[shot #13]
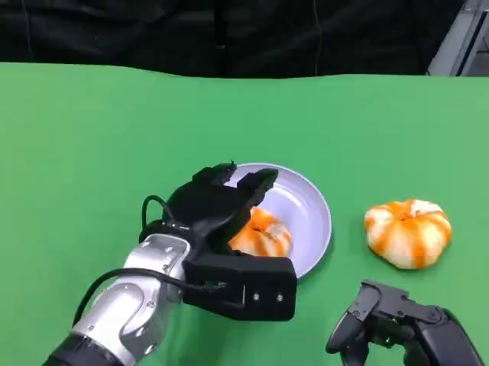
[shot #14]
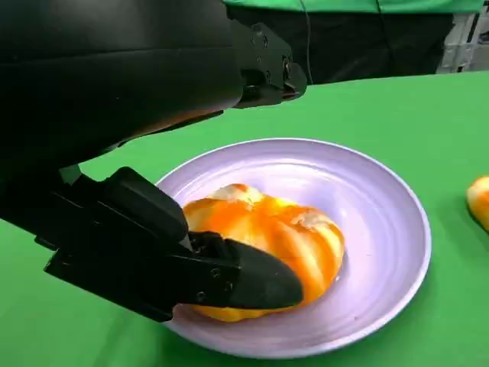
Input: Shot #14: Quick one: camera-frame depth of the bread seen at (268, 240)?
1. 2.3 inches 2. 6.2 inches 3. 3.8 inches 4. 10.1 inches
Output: 2. 6.2 inches
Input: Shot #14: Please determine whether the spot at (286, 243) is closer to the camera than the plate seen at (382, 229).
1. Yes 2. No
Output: 1. Yes
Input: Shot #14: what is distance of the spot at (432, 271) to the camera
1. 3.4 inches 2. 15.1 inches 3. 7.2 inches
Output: 3. 7.2 inches
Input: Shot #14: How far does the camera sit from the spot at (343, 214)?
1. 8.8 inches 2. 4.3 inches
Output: 1. 8.8 inches
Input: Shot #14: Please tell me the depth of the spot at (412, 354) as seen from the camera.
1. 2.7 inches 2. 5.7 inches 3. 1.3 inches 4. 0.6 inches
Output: 2. 5.7 inches
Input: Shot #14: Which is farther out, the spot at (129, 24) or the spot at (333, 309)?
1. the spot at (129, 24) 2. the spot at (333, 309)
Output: 2. the spot at (333, 309)
